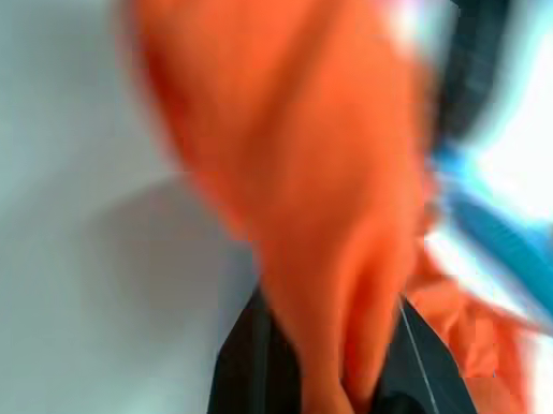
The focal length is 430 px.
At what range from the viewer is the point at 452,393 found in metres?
0.059

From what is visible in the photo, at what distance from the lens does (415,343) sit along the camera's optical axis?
0.210 ft

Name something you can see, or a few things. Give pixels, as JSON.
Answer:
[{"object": "orange cloth", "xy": [319, 212]}]

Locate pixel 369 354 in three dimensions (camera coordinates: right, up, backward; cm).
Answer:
(1.4, -2.2, -6.3)

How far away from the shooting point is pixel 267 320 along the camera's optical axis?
0.217 feet

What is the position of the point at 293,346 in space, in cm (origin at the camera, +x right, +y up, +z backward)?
(0.3, -2.2, -6.5)

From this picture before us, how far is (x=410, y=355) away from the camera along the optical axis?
62 mm

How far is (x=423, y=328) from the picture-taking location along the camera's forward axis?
6.6 centimetres

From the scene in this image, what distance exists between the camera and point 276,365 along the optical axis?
0.061 m

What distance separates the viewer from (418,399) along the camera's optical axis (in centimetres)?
5.7

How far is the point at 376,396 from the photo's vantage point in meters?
0.059
